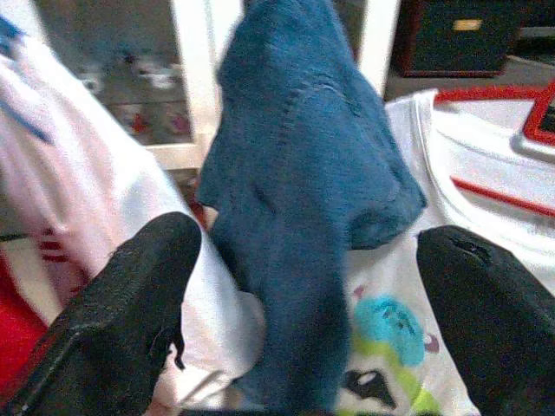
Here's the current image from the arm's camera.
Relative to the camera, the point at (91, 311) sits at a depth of 61 millimeters.
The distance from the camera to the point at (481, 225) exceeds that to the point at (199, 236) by 165 millimeters.
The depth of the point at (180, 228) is 92 millimeters.
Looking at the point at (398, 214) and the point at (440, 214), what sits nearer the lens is the point at (398, 214).
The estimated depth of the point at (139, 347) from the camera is 66 millimeters.
